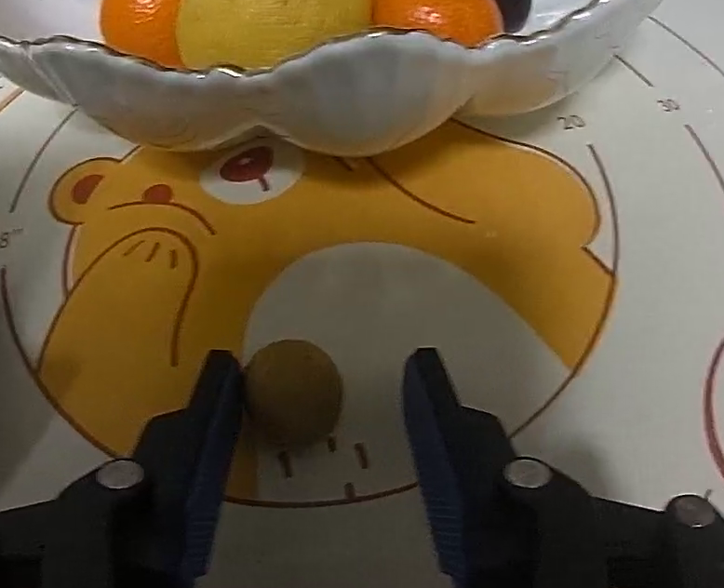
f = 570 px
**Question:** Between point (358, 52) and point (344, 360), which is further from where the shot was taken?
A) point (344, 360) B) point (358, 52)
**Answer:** A

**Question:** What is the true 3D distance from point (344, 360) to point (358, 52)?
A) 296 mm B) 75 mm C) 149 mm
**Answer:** B

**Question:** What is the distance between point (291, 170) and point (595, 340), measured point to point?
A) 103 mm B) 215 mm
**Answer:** A

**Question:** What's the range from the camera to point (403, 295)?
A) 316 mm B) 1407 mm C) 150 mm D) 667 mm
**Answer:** C

